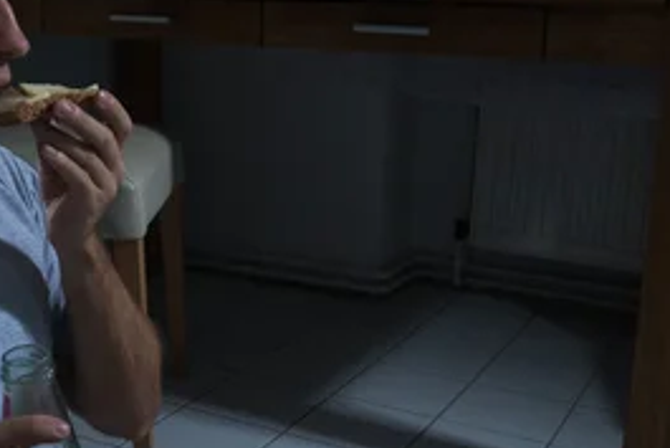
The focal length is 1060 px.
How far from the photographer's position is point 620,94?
2.10 m

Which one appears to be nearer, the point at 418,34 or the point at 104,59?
the point at 418,34

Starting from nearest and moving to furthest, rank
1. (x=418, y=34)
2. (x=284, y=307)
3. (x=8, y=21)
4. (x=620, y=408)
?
(x=8, y=21)
(x=418, y=34)
(x=620, y=408)
(x=284, y=307)

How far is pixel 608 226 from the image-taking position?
239 centimetres

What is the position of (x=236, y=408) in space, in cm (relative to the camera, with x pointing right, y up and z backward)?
(-18, -33, -188)

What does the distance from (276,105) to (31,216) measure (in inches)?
70.8

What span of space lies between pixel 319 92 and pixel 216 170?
349 mm

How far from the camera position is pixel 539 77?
2159 mm

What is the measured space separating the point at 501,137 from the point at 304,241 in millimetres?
538

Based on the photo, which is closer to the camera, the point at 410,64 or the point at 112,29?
the point at 112,29

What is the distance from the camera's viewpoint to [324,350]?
7.18ft

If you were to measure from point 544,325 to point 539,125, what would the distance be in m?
0.44

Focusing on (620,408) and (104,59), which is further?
(104,59)

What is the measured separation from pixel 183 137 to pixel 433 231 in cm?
68

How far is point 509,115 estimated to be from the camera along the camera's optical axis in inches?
94.4

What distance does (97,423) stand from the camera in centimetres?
87

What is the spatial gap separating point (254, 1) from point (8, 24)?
36.0 inches

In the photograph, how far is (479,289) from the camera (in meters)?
2.62

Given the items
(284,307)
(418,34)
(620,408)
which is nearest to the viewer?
(418,34)

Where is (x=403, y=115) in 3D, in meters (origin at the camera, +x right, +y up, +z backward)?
(0.16, 0.26, -2.55)

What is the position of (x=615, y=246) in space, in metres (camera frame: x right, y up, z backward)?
(0.61, -0.05, -2.39)

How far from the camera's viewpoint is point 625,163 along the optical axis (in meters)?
2.34

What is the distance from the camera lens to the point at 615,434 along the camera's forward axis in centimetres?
186
